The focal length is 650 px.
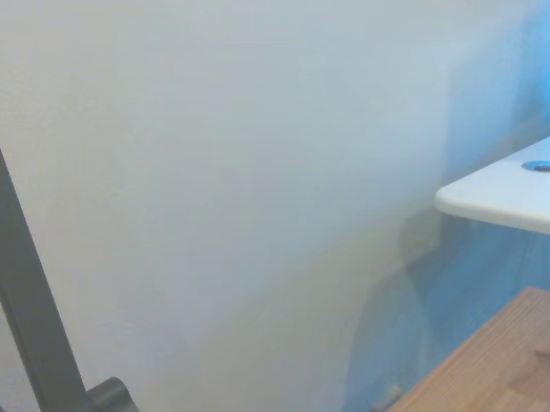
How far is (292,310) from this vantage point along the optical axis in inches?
33.86

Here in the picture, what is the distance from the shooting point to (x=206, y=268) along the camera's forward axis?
73.6cm

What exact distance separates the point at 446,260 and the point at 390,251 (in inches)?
7.18

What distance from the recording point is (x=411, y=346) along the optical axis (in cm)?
110.4

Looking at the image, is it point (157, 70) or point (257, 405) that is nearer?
point (157, 70)

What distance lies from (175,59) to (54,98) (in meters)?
0.130

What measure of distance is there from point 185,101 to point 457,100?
1.775 ft

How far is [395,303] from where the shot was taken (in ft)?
3.411

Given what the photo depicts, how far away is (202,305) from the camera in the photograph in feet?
2.442

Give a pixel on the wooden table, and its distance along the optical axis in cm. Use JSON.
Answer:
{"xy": [529, 388], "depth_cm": 47.6}

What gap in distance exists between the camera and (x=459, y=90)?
1.039 metres

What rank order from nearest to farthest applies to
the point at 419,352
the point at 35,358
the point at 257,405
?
the point at 35,358, the point at 257,405, the point at 419,352

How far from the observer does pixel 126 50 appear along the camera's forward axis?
611 mm

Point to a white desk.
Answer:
(540,192)

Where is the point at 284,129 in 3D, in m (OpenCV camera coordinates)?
(0.011, -0.092, 0.777)

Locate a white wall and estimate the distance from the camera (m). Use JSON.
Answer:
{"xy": [225, 177], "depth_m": 0.728}

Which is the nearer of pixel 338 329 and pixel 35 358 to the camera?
pixel 35 358

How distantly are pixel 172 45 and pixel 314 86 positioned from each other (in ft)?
0.707

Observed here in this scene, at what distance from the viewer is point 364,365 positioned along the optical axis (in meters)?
1.012

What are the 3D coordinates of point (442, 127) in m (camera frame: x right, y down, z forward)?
(0.266, -0.125, 1.026)
